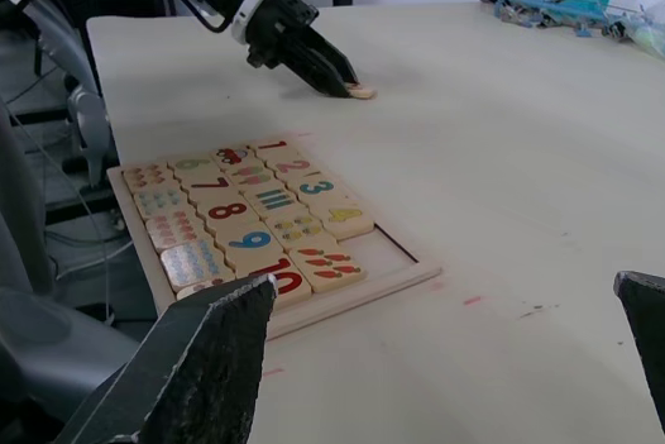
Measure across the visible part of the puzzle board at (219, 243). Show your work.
True span ≈ 13.3 cm
Opposite edges: (144, 271), (355, 193)
Span in the image = √((355 - 144)² + (271 - 193)²) = 225 px
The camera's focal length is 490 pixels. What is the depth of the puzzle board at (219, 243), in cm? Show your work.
Distance = focal length × true span / span in the image = 490 × 13.3 / 225 = 29.0 cm
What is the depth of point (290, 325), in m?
0.221
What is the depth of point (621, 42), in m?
0.723
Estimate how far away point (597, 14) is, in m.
0.787
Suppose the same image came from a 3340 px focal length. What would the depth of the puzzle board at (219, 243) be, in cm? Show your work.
Distance = focal length × true span / span in the image = 3340 × 13.3 / 225 = 197.4 cm
